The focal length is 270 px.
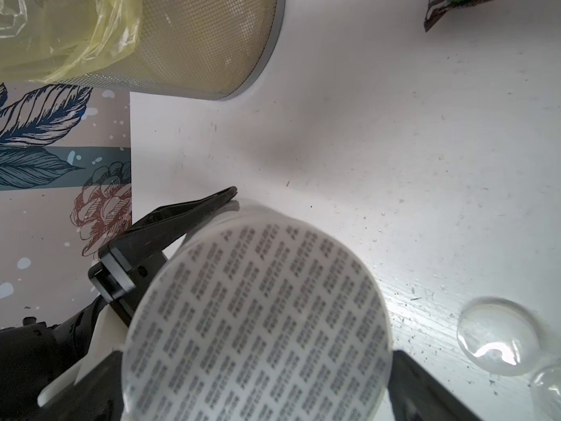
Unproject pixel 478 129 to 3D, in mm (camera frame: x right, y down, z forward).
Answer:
(168, -65, 247)

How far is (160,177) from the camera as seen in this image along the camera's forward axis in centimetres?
53.6

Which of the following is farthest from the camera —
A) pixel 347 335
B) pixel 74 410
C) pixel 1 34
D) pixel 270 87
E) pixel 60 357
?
pixel 270 87

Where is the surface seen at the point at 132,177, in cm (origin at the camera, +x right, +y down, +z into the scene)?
(-34.7, -7.1, 60.2)

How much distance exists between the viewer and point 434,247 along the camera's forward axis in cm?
27.7

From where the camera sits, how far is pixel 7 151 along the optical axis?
0.47 meters

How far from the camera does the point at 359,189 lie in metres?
0.31

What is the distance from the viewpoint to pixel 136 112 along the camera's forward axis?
558 mm

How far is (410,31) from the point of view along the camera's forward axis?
0.26 m

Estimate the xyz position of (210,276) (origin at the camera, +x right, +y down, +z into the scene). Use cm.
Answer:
(-2.1, 1.8, 7.7)

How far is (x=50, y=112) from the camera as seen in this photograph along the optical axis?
51.4cm

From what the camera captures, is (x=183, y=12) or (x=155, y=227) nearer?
(x=155, y=227)

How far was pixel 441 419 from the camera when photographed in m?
0.07

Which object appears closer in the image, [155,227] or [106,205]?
[155,227]

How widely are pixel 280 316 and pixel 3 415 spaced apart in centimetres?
18.4

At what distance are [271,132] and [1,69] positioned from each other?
0.27m

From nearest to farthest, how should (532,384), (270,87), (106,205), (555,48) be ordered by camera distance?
(555,48), (532,384), (270,87), (106,205)

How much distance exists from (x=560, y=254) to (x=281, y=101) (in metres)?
0.30

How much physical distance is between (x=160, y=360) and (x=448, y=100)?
289mm

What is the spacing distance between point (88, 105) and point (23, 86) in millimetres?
113

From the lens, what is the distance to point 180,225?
0.543 ft

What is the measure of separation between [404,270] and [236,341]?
25.9 centimetres

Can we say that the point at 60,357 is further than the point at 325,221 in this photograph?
No
